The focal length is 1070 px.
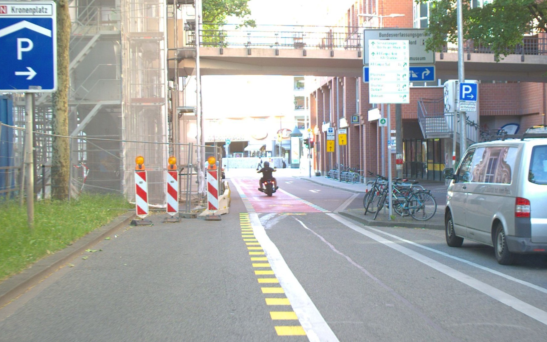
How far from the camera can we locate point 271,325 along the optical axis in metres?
9.96

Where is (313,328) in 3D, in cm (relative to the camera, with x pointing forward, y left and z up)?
(983, -36, -144)

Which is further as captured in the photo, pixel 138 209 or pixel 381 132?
pixel 381 132

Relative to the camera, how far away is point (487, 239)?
17049 millimetres

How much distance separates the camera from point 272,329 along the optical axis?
31.9 feet

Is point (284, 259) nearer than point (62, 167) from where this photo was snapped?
Yes

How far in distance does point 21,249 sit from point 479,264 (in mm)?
6709

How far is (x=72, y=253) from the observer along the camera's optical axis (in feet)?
53.2

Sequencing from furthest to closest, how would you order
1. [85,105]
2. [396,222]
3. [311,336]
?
1. [85,105]
2. [396,222]
3. [311,336]

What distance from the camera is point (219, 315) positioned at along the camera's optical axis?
421 inches

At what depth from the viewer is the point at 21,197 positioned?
22.1 meters

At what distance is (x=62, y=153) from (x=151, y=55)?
25.2 ft

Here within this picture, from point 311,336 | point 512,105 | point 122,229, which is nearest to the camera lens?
point 311,336

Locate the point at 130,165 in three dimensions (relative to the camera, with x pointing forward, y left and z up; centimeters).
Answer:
(3751, 503, 18)

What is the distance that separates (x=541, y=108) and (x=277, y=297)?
4258 cm

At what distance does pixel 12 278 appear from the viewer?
12393 mm

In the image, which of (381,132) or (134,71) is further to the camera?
(381,132)

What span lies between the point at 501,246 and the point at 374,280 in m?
3.39

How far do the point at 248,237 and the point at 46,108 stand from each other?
11.3 metres

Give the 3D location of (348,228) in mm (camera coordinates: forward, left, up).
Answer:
(24268, -1717, -1307)

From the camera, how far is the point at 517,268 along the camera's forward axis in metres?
15.4

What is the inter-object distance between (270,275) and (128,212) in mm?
13366

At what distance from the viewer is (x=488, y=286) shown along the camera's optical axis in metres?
13.1
